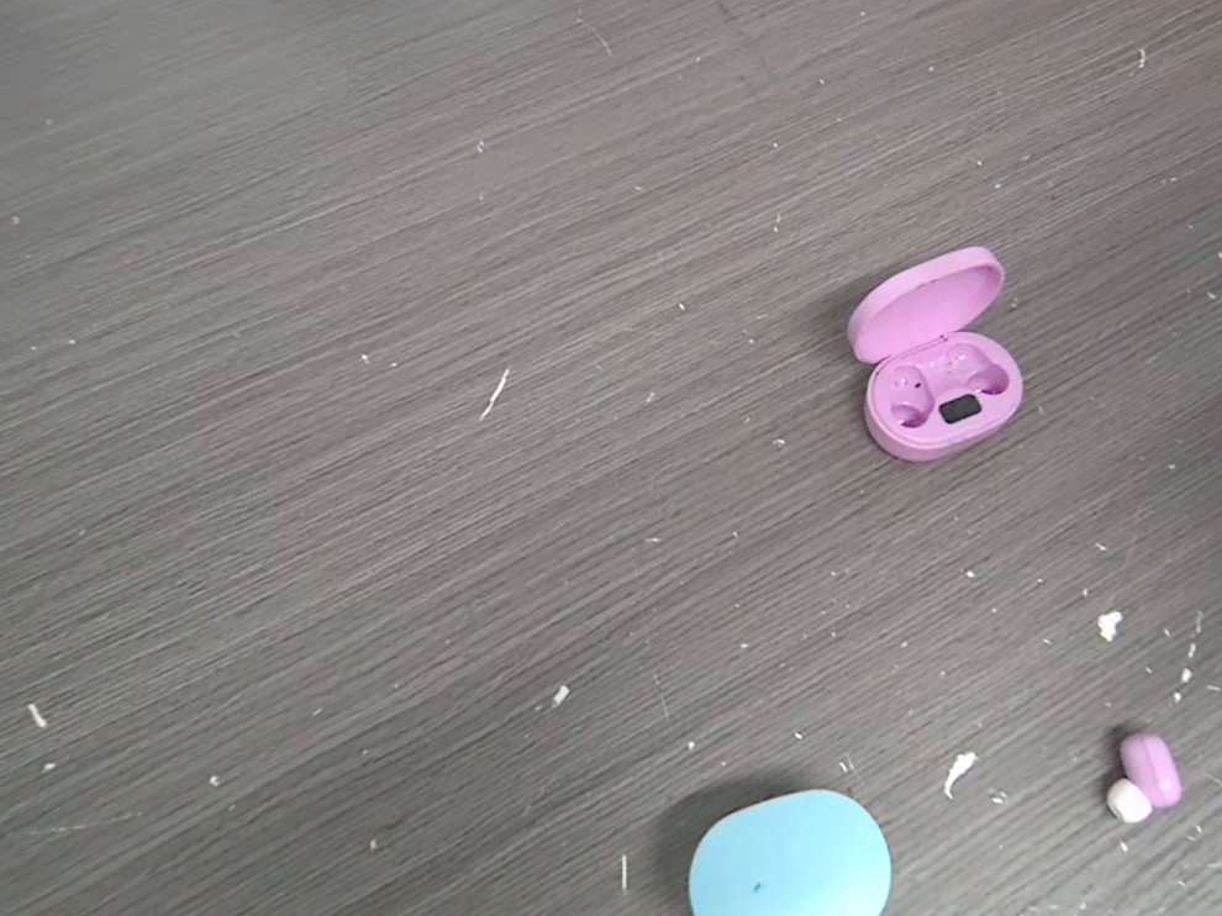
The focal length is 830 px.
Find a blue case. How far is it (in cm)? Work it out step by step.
Location: (785, 874)
Edges: (691, 911), (888, 845)
Apparent span = √((888 − 691)² + (911 − 845)²) = 208 px
Real span ≈ 5.9 cm
Distance = focal length × real span ÷ apparent span = 830 × 5.9 ÷ 208 = 23.5 cm
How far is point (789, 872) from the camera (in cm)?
23.5
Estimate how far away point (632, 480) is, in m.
0.313
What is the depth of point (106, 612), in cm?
29.4
